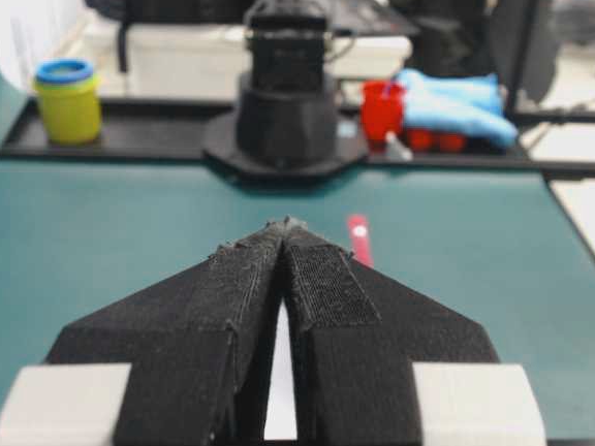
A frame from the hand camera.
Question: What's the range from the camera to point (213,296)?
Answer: 74 millimeters

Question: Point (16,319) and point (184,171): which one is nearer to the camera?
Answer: point (16,319)

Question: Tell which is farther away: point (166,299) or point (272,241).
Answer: point (272,241)

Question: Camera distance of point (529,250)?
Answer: 609 millimeters

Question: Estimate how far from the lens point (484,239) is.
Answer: 623 millimeters

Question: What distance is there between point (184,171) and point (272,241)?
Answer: 629 millimeters

